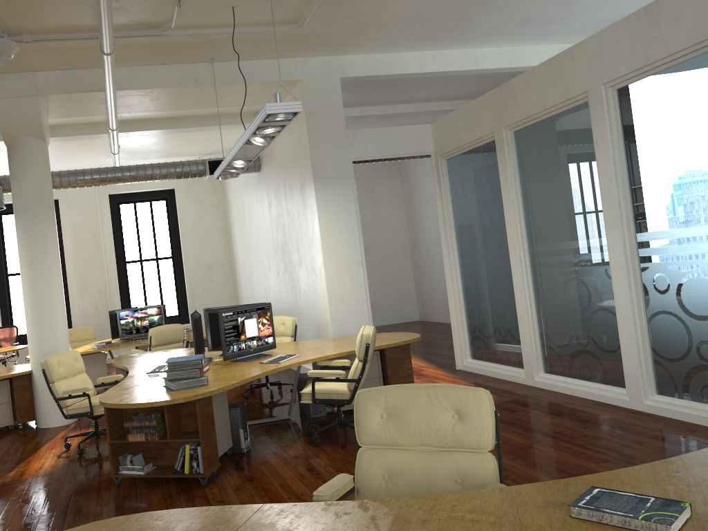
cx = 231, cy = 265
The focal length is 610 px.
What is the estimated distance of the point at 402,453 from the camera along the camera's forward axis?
107 inches

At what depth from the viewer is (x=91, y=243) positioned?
558 inches

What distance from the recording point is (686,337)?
16.5 ft

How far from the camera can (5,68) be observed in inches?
292

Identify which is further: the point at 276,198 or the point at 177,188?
the point at 177,188

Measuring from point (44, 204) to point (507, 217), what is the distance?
564 centimetres

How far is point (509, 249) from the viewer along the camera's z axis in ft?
23.2

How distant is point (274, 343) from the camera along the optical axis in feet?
21.9

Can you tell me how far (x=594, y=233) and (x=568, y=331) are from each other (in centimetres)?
111

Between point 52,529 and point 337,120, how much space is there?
6122 millimetres

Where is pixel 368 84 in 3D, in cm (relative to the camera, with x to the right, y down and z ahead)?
(219, -289, 978)

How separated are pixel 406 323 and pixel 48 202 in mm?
10182

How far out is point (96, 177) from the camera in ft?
34.3

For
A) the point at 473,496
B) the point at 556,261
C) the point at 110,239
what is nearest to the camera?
the point at 473,496

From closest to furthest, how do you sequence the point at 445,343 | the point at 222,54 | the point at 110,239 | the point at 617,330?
the point at 617,330 < the point at 222,54 < the point at 445,343 < the point at 110,239

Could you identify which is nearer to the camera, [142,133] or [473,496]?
[473,496]

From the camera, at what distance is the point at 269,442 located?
5.85 metres

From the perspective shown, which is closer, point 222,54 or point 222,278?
point 222,54

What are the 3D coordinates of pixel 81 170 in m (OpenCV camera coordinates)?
(-2.56, -1.62, 10.44)

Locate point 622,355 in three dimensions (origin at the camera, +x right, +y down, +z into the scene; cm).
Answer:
(360, 83, 564)

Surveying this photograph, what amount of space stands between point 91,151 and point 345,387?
830 cm

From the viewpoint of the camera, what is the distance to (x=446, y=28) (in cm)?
778

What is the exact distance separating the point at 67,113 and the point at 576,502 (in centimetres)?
790
